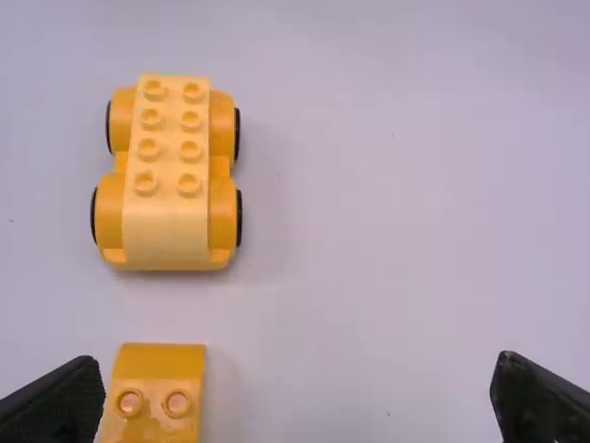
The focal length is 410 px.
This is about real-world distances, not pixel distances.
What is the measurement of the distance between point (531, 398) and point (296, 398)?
10.7cm

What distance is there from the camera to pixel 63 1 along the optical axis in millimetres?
243

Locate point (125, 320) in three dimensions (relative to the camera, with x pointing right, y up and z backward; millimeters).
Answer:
(-71, -42, -168)

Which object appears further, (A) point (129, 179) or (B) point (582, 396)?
(A) point (129, 179)

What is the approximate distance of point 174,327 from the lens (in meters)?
0.171

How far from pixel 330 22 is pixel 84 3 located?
0.518 feet

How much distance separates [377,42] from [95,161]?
7.90 inches

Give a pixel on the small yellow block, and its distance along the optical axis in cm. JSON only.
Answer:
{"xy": [158, 365], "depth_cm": 14.5}

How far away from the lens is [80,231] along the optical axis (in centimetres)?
18.1

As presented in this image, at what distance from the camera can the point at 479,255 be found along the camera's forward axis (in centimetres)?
21.8

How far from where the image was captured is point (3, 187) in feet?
0.603

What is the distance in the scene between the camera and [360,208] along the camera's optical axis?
0.217 m

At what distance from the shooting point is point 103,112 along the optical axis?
21.3 cm

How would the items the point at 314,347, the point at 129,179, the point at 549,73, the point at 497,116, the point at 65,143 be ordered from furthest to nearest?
the point at 549,73, the point at 497,116, the point at 65,143, the point at 314,347, the point at 129,179

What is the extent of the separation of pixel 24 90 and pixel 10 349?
0.134 meters

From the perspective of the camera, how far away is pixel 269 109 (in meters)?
0.236

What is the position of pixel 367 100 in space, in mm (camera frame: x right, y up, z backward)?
(46, 76, -255)

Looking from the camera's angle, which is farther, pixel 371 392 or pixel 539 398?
pixel 371 392
